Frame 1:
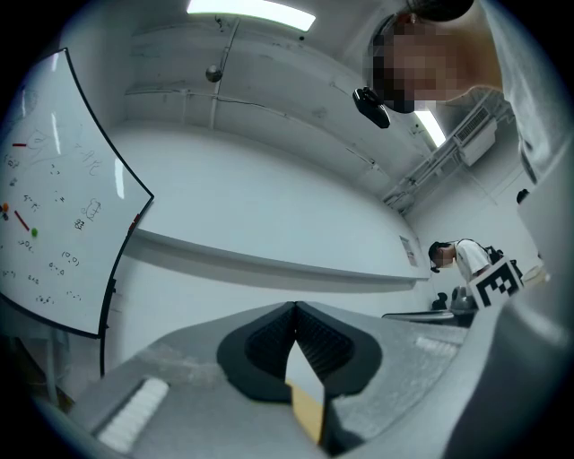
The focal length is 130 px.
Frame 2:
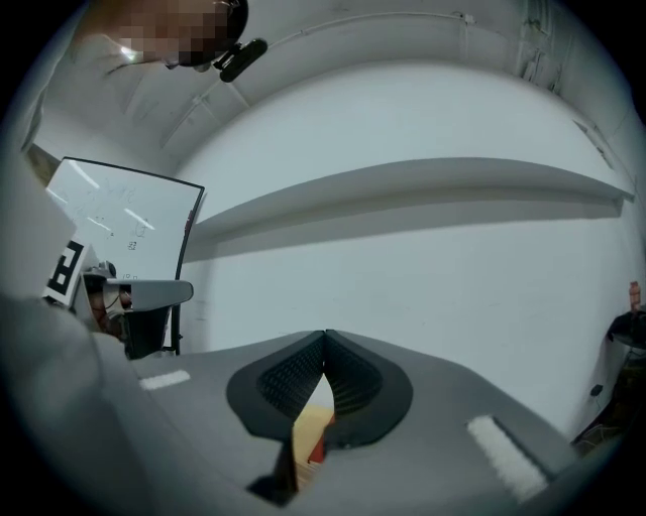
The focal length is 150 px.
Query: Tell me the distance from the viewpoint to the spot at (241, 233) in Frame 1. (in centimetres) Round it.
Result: 83
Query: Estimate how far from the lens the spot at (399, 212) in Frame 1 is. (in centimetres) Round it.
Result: 258
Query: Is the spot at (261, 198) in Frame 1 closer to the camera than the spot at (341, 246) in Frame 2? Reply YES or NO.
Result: NO
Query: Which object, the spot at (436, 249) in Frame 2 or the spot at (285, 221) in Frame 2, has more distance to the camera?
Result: spot at (285, 221) in Frame 2
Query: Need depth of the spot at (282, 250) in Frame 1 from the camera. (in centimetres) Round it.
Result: 88
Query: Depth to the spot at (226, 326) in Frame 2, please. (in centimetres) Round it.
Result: 60
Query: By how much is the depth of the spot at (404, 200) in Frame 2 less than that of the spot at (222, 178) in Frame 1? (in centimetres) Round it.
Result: 51
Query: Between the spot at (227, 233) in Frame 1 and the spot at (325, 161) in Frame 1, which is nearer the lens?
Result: spot at (227, 233) in Frame 1
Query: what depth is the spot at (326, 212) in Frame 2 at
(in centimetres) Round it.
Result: 59
